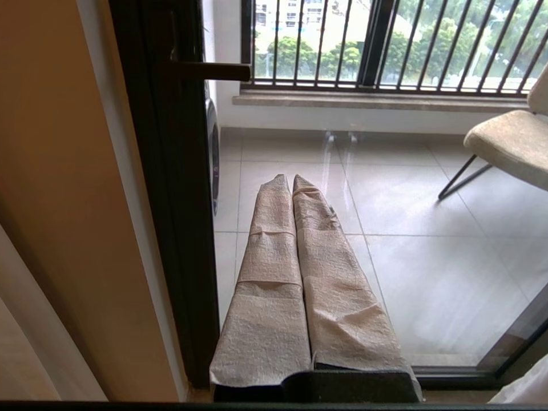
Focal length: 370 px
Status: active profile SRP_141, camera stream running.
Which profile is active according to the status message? SRP_141
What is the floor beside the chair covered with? The chair stands on a floor of large, pale, shiny tiles.
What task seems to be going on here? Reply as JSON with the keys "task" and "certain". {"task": "possibly approaching or operating the dark-framed door by its handle", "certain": false}
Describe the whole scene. The view looks past a dark door frame with a handle into a bright balcony-like space with a pale tiled floor. A light-coloured chair with thin dark legs stands on the right, and a window with dark vertical bars at the back looks out on green trees. Two gripper fingers wrapped in wrinkled beige material reach in from the bottom.
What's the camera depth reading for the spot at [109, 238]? Measured from the camera, the spot at [109, 238] is 57.1 centimeters away.
